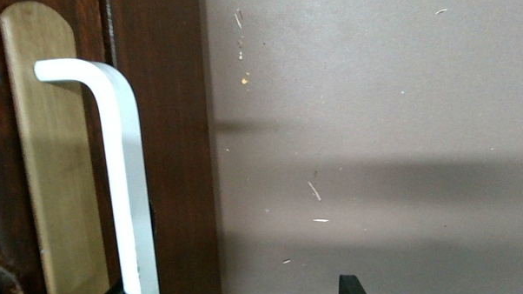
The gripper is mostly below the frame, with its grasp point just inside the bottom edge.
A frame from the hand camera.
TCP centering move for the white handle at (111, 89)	4.1cm left, 8.9cm up
